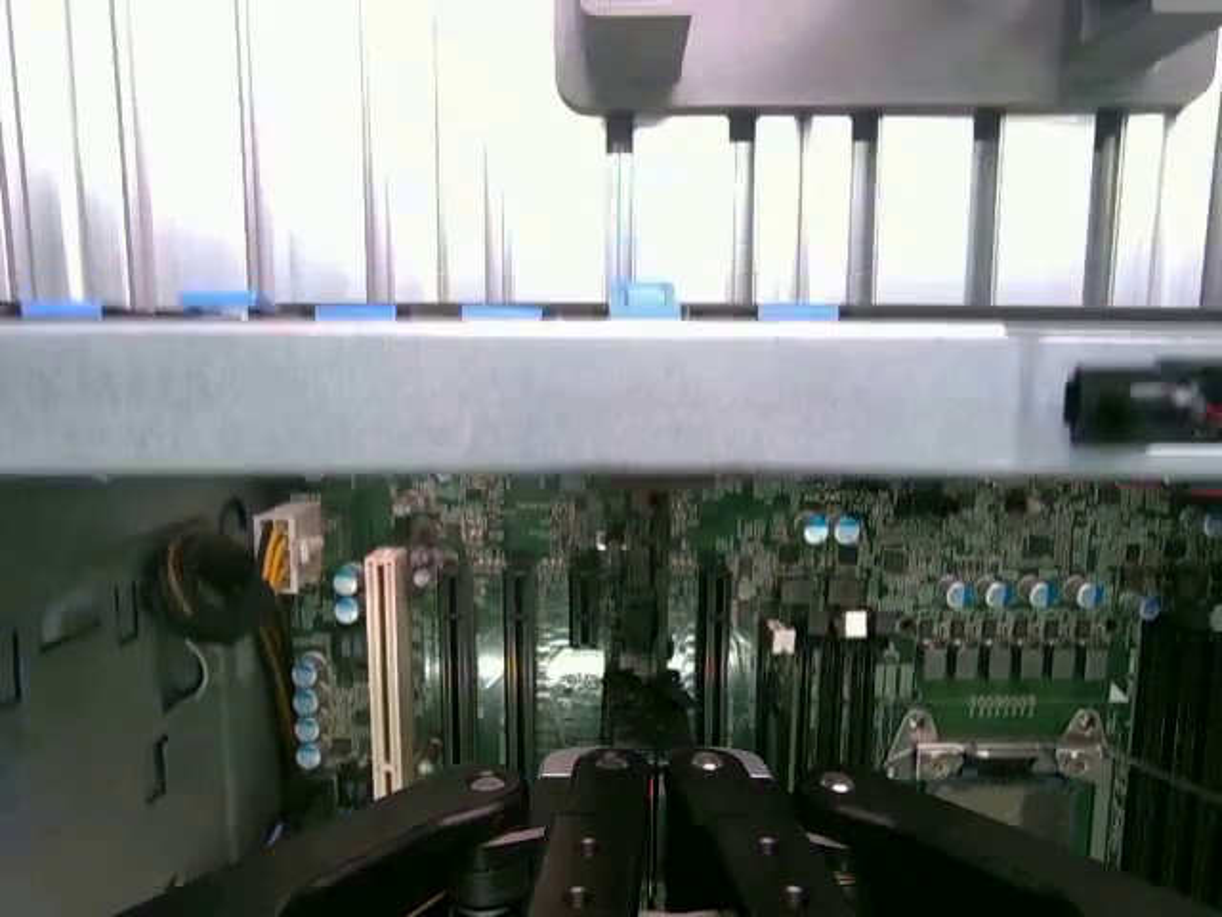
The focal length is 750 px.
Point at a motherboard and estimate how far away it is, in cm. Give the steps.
Position in the image: (930, 631)
Opposite edges: (292, 615), (1136, 674)
Span in the image = √((1136 − 292)² + (674 − 615)²) = 846 px
Physical span ≈ 27.4 cm
Distance = focal length × physical span / span in the image = 750 × 27.4 / 846 = 24.3 cm
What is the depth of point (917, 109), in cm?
23.9
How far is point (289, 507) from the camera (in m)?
0.23
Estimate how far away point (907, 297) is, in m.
0.25
